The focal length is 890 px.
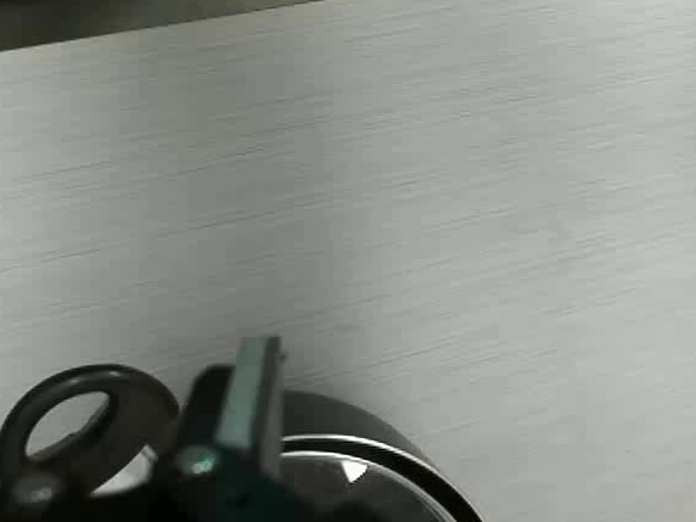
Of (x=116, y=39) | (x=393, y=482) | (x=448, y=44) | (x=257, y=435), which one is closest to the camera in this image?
(x=257, y=435)

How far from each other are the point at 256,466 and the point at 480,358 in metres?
0.468

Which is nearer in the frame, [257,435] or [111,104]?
[257,435]

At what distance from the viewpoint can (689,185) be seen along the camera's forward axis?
59.2cm

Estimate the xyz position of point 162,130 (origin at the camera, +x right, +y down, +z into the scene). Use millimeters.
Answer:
(-103, -72, 496)

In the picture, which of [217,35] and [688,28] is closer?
[217,35]

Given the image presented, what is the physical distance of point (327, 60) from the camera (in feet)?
1.687

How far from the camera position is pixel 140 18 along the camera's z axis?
1315 millimetres

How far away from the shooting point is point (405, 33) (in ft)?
1.719

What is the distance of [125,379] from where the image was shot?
0.402 m

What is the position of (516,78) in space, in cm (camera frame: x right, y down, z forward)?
(10.3, -11.2, 54.7)

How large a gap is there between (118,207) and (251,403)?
0.384 m

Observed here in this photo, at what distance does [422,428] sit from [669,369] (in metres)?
0.182

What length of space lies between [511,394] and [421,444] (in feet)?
0.224

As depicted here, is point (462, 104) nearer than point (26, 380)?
No

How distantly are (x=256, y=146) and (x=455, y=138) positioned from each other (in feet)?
0.402

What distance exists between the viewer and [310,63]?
51.2 centimetres

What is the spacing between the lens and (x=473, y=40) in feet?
1.757

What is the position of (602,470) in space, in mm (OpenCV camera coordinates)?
(176, 145, 613)

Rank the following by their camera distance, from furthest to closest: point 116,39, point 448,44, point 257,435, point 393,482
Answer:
1. point 448,44
2. point 116,39
3. point 393,482
4. point 257,435

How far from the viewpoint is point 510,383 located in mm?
582

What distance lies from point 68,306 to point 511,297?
270 millimetres

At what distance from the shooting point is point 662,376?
61.3 cm
